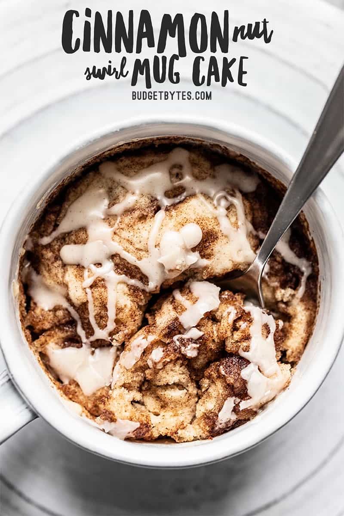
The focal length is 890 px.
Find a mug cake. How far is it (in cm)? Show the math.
Position in the image: (165, 291)
Edges: (142, 142), (188, 439)
Apparent size = √((188 − 142)² + (439 − 142)²) = 301 px
Real size ≈ 8.1 cm
Distance = focal length × real size / apparent size = 890 × 8.1 / 301 = 24.0 cm
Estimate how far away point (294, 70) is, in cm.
26.0
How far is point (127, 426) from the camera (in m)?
0.24
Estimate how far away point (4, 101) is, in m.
0.26
